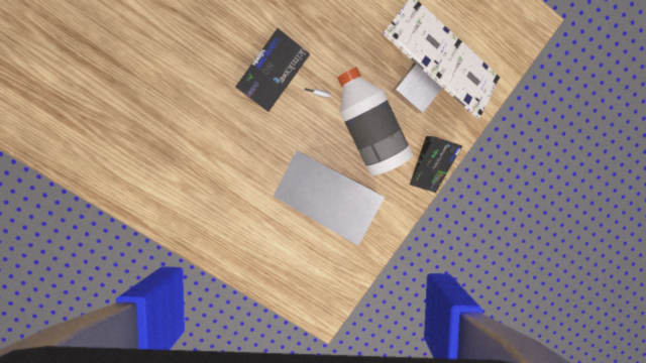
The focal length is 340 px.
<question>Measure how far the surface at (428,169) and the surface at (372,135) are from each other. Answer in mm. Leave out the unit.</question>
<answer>119</answer>
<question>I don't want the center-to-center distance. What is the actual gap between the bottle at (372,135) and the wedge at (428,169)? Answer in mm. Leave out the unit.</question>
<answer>25</answer>
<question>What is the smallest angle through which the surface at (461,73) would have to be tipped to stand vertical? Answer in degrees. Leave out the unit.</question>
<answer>63</answer>
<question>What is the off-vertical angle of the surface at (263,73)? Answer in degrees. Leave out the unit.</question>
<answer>90</answer>
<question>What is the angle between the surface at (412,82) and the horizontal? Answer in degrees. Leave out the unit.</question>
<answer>0</answer>
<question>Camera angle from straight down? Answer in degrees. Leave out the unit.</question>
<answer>9</answer>
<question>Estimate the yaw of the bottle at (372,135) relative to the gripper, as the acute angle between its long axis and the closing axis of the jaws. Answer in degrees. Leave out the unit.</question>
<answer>62</answer>
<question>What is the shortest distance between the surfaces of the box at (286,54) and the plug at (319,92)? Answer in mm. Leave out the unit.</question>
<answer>21</answer>
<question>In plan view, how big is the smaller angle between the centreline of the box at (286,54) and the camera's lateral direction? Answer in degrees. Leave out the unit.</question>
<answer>53</answer>
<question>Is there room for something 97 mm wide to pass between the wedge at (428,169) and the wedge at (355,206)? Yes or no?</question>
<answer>no</answer>
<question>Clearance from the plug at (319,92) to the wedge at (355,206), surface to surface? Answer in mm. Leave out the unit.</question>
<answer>82</answer>
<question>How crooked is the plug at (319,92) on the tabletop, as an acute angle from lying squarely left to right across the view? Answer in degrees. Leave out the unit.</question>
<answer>14</answer>
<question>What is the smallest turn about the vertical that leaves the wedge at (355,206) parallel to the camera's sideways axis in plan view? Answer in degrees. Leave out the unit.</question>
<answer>27</answer>
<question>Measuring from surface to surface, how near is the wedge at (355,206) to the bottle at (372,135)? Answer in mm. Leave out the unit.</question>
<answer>18</answer>
